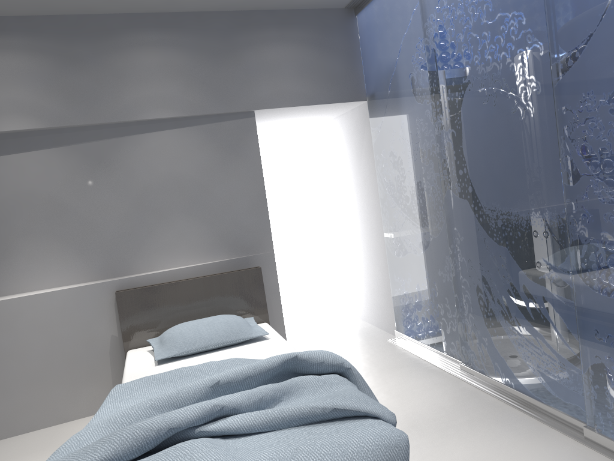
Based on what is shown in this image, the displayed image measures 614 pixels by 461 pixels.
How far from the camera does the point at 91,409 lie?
3.67 meters

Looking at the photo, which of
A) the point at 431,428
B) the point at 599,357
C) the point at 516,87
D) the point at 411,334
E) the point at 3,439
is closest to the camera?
the point at 599,357

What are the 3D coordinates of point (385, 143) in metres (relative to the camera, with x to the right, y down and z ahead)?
(0.61, -0.68, 4.13)

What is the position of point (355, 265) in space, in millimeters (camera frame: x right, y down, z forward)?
(480, 344, 5221)

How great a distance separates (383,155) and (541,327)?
1950 mm

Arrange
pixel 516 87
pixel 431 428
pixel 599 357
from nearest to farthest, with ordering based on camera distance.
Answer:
1. pixel 599 357
2. pixel 516 87
3. pixel 431 428

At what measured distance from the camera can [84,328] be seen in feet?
12.0

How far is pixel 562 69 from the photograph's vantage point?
2281 mm

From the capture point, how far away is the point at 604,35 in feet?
6.76

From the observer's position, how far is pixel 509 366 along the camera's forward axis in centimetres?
300

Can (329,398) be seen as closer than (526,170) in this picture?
Yes

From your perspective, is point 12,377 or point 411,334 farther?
point 411,334

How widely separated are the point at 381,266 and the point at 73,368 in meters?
2.53

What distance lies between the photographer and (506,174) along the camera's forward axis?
2.77 meters

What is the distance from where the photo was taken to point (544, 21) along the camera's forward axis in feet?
7.78

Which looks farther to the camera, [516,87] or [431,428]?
[431,428]

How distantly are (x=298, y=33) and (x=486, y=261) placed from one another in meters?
2.32

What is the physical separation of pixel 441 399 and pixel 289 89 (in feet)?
8.24

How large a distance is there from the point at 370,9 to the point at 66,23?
85.9 inches

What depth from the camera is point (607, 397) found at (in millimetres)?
2316

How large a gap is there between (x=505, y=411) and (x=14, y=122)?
3.55 m

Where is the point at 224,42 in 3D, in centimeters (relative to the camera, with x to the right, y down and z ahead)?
(-62, -141, 399)

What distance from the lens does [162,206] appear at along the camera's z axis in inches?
155
